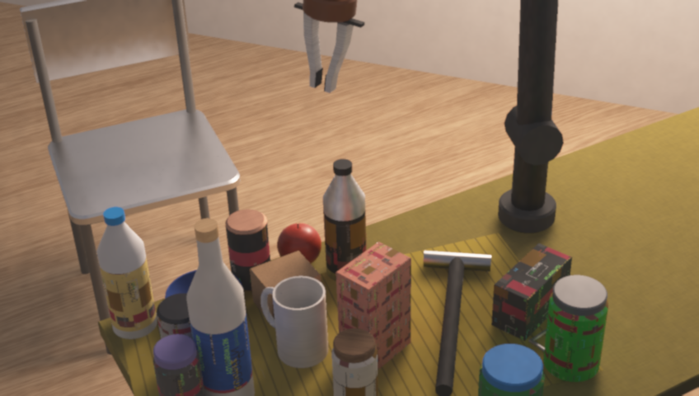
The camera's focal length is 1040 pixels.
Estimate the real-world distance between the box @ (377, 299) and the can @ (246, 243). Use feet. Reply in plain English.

The box @ (377, 299) and the can @ (246, 243) sit about 0.9 feet from each other.

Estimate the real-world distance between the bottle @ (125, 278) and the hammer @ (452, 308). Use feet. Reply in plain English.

The bottle @ (125, 278) and the hammer @ (452, 308) sit about 1.6 feet from each other.

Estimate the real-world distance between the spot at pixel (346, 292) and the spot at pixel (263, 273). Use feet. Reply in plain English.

The spot at pixel (346, 292) and the spot at pixel (263, 273) sit about 0.7 feet from each other.

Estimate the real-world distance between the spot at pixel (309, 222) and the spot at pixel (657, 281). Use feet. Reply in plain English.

The spot at pixel (309, 222) and the spot at pixel (657, 281) sit about 5.7 feet from each other.

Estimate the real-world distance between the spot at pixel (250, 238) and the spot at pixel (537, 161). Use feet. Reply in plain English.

The spot at pixel (250, 238) and the spot at pixel (537, 161) sit about 1.6 feet from each other.

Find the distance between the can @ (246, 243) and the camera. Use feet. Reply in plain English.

The camera sees the can @ (246, 243) at a depth of 5.4 feet.

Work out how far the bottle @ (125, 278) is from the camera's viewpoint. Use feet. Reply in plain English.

Relative to the camera, the bottle @ (125, 278) sits at a depth of 5.0 feet.

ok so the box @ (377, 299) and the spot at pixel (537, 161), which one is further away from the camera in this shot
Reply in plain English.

Depth comparison of the box @ (377, 299) and the spot at pixel (537, 161): the farther is the spot at pixel (537, 161).

